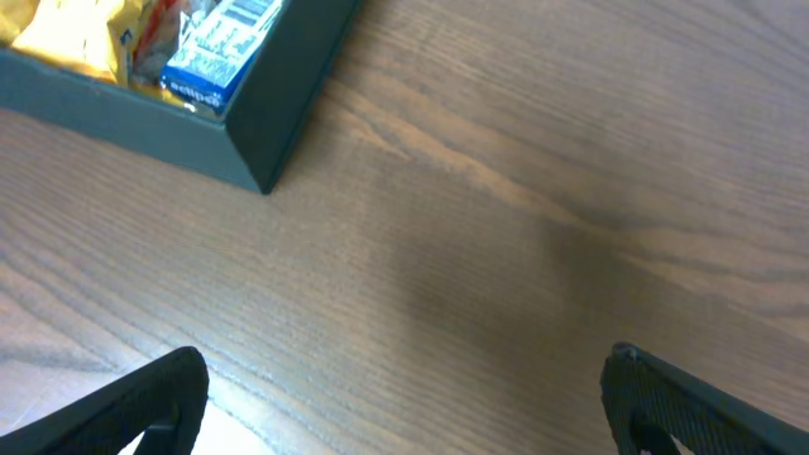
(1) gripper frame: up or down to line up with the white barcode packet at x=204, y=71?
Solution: Up
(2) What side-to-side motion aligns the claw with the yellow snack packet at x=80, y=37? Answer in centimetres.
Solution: Left by 14.6 cm
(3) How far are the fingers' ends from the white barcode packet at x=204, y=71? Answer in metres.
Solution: 0.171 m
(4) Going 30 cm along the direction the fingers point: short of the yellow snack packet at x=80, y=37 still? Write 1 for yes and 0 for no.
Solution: 0
